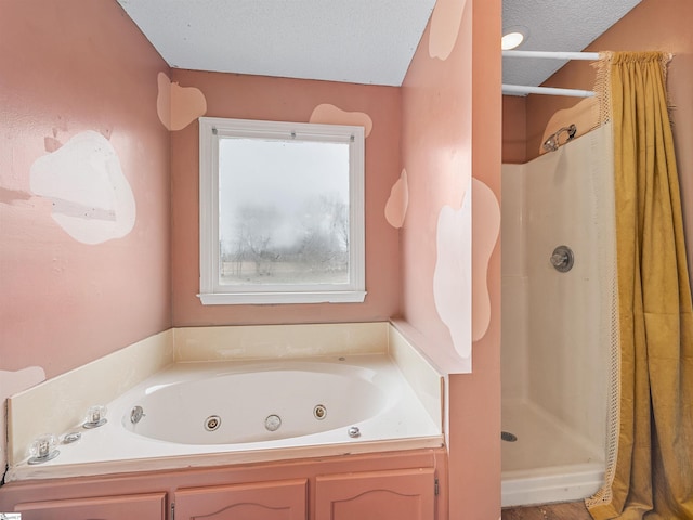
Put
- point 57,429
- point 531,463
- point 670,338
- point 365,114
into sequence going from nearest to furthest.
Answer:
point 57,429 < point 670,338 < point 531,463 < point 365,114

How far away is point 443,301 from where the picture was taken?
48.7 inches

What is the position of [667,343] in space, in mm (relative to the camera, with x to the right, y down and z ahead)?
(1268, 331, 1220)

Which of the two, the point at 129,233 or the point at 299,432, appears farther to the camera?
the point at 299,432

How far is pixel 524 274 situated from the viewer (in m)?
2.18

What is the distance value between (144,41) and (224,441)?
6.63ft

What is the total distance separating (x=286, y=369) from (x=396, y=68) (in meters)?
1.80

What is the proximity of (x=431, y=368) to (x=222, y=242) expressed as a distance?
4.47ft

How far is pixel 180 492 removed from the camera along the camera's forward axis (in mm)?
913

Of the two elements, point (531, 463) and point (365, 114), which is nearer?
point (531, 463)

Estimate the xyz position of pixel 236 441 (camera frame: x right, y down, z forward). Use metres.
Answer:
(-0.57, 0.93, 1.59)

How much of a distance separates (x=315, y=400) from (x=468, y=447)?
0.87 meters

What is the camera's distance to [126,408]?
1.23m

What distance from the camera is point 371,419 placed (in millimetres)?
1138

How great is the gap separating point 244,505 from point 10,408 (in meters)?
0.72

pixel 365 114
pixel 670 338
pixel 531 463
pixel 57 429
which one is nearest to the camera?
pixel 57 429

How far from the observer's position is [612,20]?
1477mm

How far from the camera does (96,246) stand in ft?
3.92

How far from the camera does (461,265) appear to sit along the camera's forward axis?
3.47 ft

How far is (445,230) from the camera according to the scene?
3.94ft

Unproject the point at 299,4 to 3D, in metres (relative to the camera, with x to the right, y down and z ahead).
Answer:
(-0.20, -1.10, 1.34)

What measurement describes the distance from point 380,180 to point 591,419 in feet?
5.80

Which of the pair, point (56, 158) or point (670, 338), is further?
point (670, 338)
